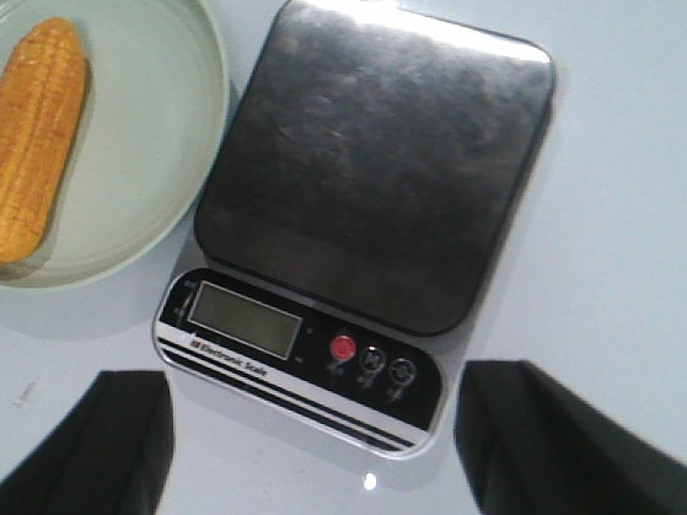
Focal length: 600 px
<question>Would a 7.2 cm slot accommodate the scale widthwise? Answer yes or no.</question>
<answer>no</answer>
<question>How far away from the viewer does the corn sit?</question>
<answer>30.9 cm</answer>
<question>Actual length of the scale, please.</question>
<answer>19.7 cm</answer>
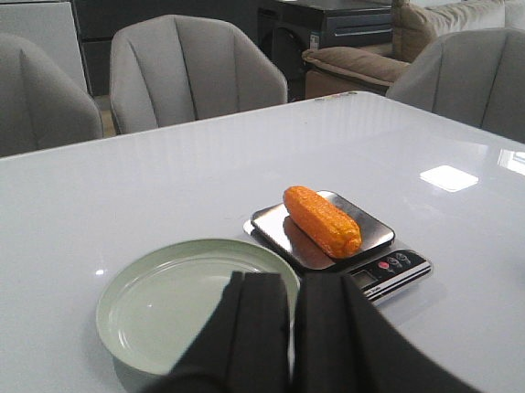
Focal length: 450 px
<question>Would a 6 cm slot accommodate the corn widthwise? Answer yes or no.</question>
<answer>yes</answer>
<question>How far away from the viewer does the corn sit?</question>
<answer>47.9 cm</answer>
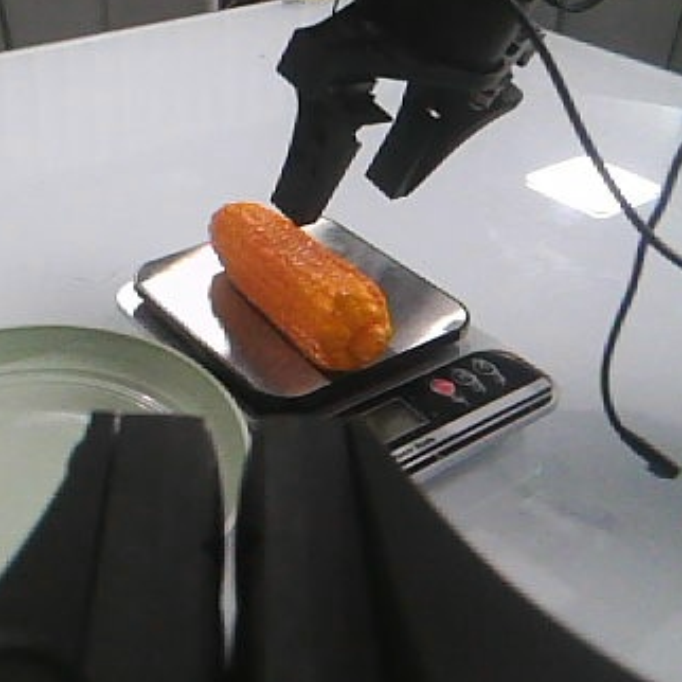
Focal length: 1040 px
<question>How far away from the viewer does the scale sit?</question>
<answer>50.2 cm</answer>
